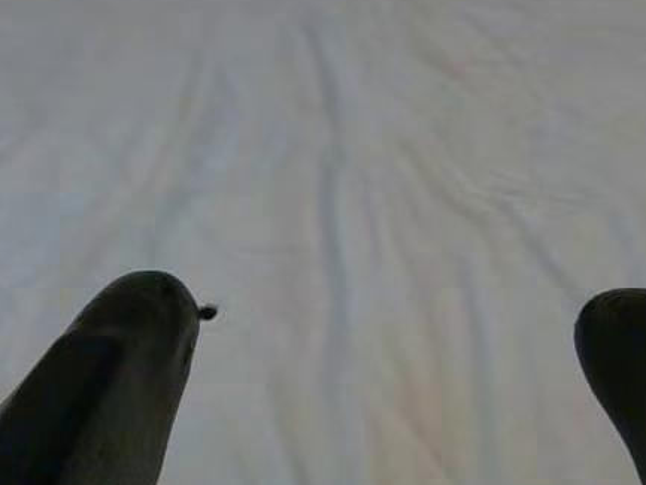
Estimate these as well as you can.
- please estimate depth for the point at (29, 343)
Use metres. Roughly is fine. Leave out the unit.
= 0.28
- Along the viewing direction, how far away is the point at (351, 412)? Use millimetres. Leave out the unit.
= 241
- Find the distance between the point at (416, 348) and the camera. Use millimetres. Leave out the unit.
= 256
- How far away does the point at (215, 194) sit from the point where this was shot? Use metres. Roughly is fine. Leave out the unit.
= 0.33
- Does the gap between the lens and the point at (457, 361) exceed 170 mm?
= yes
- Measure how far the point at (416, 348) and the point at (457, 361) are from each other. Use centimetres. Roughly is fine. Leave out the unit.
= 2
